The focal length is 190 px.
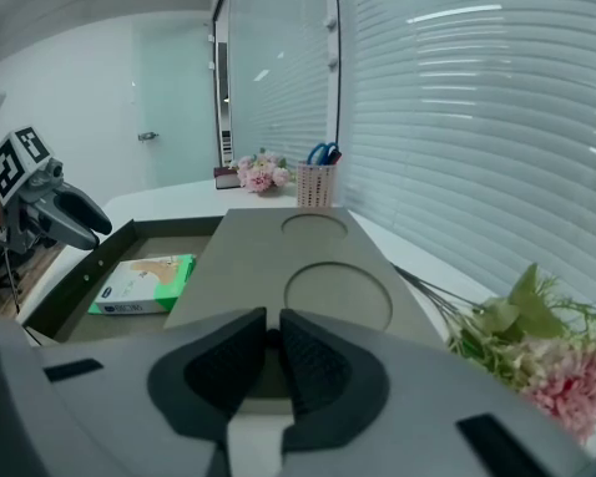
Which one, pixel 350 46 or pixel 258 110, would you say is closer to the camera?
pixel 350 46

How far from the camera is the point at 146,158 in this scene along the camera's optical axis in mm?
1620

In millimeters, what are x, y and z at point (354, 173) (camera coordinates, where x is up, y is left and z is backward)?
(148, -134, -415)

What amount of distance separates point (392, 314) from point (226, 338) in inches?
4.56

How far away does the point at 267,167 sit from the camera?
43.7 cm

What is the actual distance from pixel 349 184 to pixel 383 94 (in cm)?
21.3

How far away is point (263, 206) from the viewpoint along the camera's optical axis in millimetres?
413

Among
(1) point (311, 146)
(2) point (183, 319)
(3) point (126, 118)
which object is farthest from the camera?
(3) point (126, 118)

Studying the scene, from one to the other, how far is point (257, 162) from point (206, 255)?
0.378 metres

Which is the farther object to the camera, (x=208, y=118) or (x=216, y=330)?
(x=208, y=118)

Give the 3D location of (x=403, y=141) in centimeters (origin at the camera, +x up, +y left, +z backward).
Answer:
(17.0, -19.4, -29.2)

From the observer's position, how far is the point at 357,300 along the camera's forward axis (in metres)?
0.140

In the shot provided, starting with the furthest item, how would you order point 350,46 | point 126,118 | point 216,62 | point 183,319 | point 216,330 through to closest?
point 216,62 > point 126,118 > point 350,46 > point 183,319 > point 216,330

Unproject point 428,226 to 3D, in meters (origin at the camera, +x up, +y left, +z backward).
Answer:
(0.017, -0.227, -0.298)

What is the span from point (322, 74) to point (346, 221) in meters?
0.402

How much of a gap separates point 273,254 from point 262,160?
0.381 metres

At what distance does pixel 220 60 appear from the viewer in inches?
58.81

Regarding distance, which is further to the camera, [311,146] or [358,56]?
[311,146]

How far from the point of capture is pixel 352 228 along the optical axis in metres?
0.228

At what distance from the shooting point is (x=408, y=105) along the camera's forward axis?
257mm

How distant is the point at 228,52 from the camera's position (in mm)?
921

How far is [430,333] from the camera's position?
4.79 inches

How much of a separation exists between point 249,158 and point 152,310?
44.4 cm
